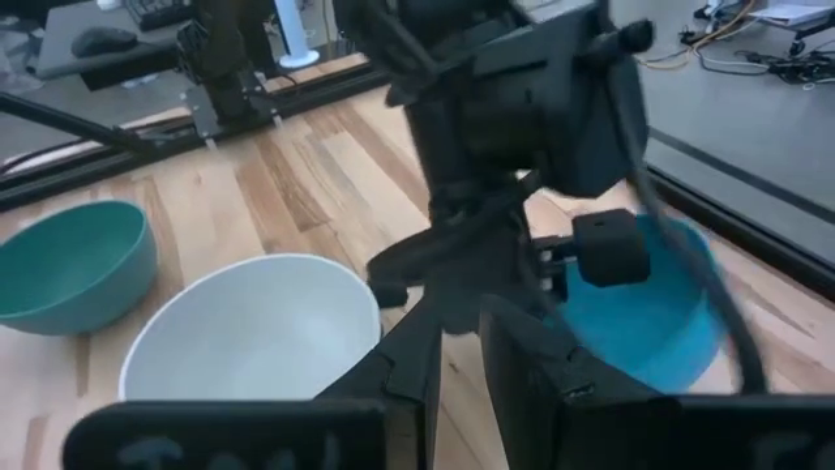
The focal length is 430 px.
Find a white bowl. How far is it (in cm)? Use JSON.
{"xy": [268, 328], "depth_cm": 30.9}
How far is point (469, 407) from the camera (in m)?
0.322
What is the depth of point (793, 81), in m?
2.341
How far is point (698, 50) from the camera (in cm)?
269.6
